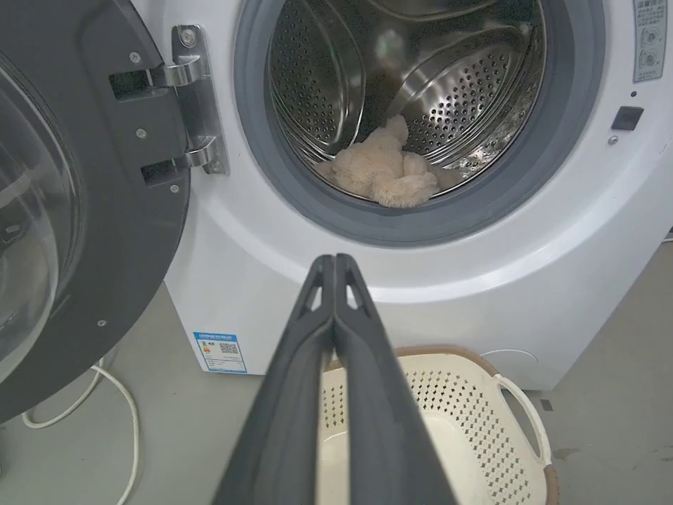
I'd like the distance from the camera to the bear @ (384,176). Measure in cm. Roughly 46.0 cm
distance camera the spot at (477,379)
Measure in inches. Roughly 19.3 in
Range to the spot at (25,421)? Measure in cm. Roughly 57.2 cm
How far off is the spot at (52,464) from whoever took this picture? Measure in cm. Roughly 52.4 cm
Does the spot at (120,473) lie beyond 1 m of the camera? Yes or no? No
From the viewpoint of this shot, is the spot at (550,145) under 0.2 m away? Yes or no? No
